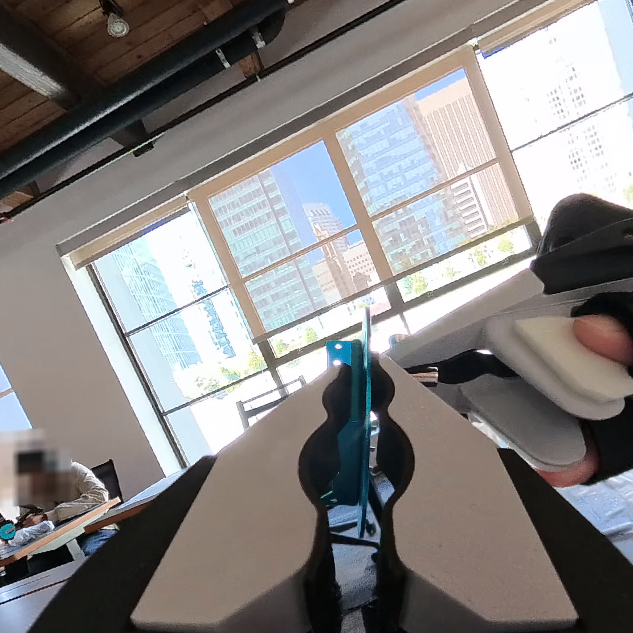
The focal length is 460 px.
The picture puts point 168,265 at a depth of 4.40 m.
The picture puts point 242,411 at a depth of 2.63 m.
The picture puts point 111,306 at a depth of 4.50 m.
